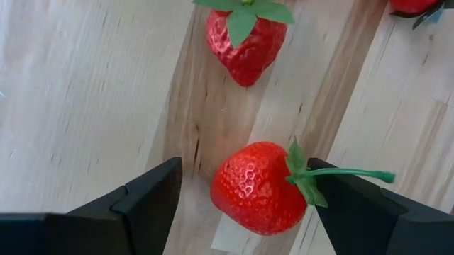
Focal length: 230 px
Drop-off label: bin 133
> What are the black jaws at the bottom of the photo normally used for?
They are normally used for gripping and holding objects.
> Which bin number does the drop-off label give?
The drop-off label gives bin 133.
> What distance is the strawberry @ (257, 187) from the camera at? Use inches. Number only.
3.4
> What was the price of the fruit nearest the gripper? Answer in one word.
Unknown
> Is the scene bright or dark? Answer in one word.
Bright
